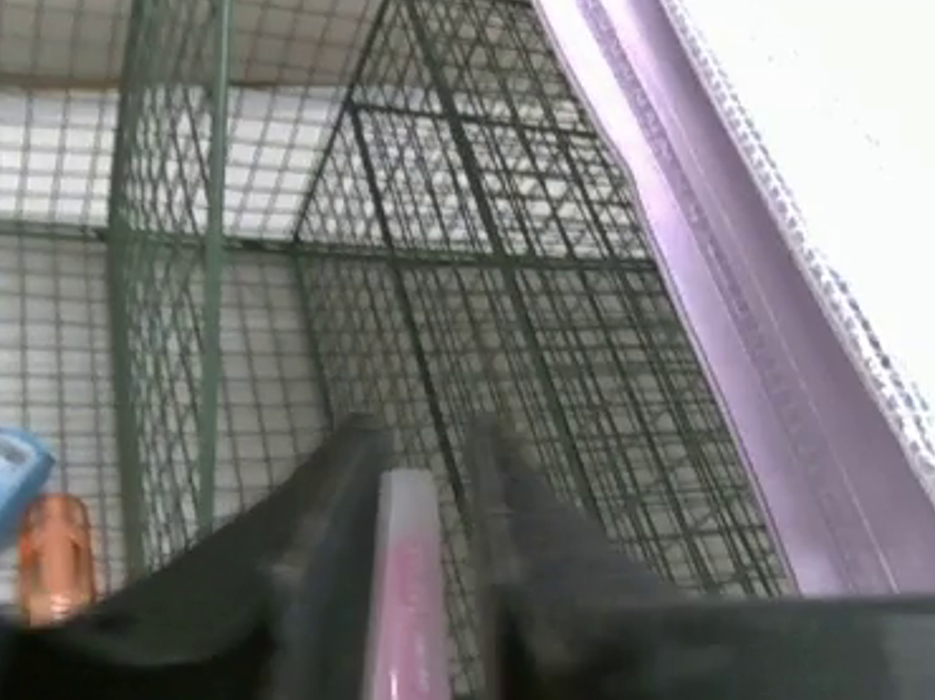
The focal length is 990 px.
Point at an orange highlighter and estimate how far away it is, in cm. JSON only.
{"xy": [54, 544], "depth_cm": 32.4}
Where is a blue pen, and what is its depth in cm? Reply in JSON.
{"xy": [3, 473], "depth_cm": 32.7}
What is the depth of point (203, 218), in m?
0.233
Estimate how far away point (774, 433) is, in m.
0.151
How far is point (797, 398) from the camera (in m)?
0.149
